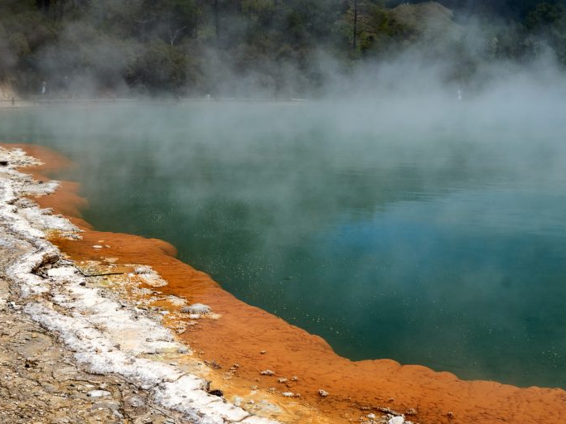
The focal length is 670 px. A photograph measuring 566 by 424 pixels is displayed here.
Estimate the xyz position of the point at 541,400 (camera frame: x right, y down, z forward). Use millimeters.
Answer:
(1710, 1248, 4471)

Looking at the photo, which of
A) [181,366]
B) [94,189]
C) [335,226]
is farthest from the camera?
[94,189]

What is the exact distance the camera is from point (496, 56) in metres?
50.6

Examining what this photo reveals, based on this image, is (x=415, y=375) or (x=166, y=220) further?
(x=166, y=220)

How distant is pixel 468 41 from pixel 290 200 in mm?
45383

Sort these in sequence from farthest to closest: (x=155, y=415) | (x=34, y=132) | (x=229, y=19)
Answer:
1. (x=229, y=19)
2. (x=34, y=132)
3. (x=155, y=415)

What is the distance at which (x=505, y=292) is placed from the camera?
6889 mm

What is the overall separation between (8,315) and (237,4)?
47.7 metres

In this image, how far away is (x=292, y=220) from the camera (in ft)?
32.3

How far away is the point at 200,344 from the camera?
4907mm

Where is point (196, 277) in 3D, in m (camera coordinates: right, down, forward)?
(-0.86, 0.66, 6.67)

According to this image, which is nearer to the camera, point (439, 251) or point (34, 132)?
point (439, 251)

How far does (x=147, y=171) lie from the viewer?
14283mm

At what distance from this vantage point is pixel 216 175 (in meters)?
14.0

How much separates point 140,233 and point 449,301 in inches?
167

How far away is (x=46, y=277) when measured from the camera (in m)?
5.96

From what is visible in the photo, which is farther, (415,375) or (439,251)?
(439,251)

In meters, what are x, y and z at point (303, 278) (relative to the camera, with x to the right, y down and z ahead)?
(0.22, 0.71, 7.17)

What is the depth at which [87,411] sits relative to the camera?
3.67 m

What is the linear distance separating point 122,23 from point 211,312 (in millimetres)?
41492

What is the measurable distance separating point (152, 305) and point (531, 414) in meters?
3.02

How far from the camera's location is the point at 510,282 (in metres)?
7.20

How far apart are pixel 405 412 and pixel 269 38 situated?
45941 millimetres
